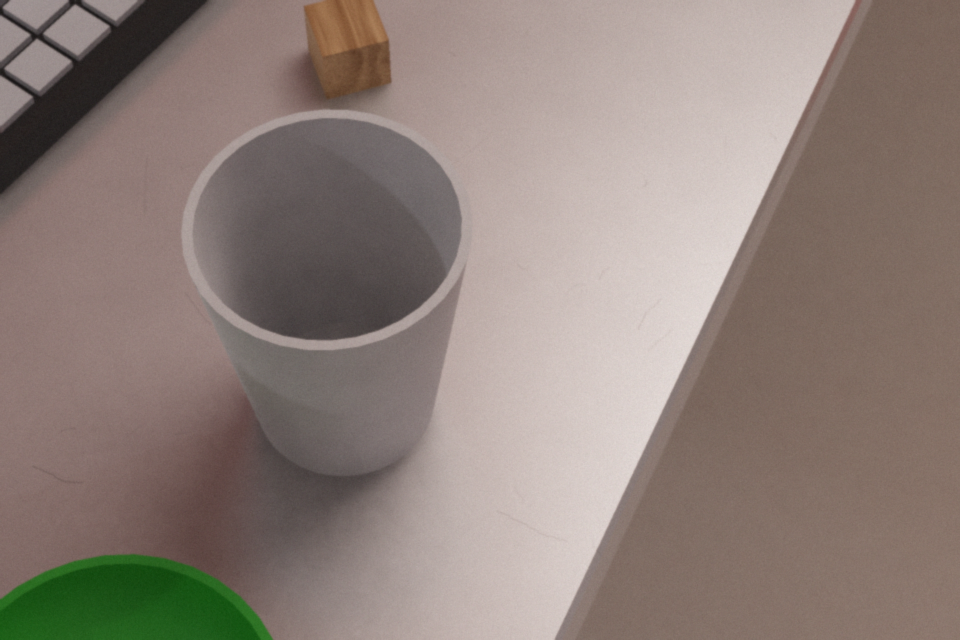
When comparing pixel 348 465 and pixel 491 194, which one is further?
pixel 491 194

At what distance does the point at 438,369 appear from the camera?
610mm

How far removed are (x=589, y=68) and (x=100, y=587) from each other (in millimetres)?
253

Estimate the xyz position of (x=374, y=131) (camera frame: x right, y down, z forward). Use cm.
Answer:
(-3.0, -5.4, 59.4)

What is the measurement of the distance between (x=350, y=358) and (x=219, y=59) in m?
0.202

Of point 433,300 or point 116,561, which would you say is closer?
point 433,300

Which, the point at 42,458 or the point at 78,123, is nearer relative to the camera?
the point at 42,458

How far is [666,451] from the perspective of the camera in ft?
5.588

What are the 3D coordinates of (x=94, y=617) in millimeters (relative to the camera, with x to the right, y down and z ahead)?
(-112, 86, 604)

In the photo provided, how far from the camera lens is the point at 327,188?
2.018ft

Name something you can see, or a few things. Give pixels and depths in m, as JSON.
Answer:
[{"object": "cup", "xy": [332, 270], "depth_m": 0.644}]

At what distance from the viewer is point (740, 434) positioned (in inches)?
67.38

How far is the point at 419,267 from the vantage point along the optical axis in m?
0.625

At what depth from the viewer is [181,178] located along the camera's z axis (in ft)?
2.291

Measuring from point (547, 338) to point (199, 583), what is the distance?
142mm

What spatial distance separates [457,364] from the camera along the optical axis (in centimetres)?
66.0

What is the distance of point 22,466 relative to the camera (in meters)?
0.641
